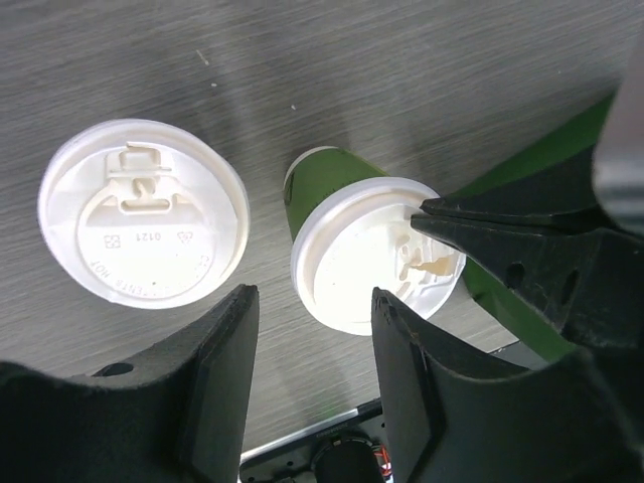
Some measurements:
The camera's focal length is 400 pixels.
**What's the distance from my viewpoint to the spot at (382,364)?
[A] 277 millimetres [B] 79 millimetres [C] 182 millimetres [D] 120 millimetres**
[D]

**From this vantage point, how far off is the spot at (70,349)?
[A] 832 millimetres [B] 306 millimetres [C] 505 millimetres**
[B]

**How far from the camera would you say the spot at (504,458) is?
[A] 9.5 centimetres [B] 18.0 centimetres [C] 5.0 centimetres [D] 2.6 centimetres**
[C]

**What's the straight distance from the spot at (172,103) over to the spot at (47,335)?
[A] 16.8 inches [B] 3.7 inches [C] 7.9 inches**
[C]

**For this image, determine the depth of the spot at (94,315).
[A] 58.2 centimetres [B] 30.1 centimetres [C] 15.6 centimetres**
[B]

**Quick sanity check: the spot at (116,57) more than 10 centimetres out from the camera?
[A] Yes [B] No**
[A]

